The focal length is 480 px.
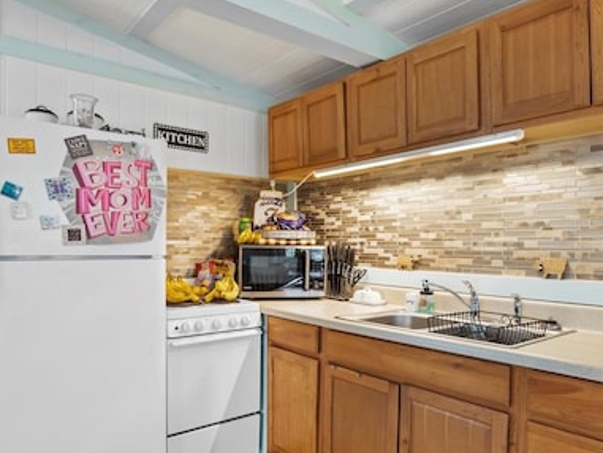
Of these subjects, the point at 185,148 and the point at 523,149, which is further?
the point at 185,148

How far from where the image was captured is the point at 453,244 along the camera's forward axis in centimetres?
245

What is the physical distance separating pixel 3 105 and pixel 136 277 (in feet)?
3.72

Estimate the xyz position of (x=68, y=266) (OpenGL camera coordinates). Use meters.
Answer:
(-0.90, -0.16, -1.87)

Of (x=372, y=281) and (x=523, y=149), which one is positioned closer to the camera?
(x=523, y=149)

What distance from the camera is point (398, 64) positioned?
2296 mm

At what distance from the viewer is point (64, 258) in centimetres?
186

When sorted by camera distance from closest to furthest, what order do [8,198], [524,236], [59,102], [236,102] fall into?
1. [8,198]
2. [524,236]
3. [59,102]
4. [236,102]

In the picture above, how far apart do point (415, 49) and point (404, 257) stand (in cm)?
109

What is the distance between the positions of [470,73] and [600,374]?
1250mm

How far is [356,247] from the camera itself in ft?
9.91

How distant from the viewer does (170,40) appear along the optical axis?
2.74 meters

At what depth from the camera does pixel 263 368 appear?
2.58 metres

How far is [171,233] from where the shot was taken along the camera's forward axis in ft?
9.74

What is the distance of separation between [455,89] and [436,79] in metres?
0.11

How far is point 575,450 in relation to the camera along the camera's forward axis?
134 cm

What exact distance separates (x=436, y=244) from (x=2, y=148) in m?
2.00

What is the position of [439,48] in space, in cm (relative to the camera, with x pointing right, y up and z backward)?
(60, 78, -210)

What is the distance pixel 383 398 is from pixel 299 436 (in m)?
0.63

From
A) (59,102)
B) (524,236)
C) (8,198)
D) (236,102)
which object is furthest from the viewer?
(236,102)

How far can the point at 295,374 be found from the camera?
2359mm

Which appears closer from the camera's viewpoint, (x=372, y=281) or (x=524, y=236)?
(x=524, y=236)

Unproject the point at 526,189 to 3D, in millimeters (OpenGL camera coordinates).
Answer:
(1011, 165, -2131)
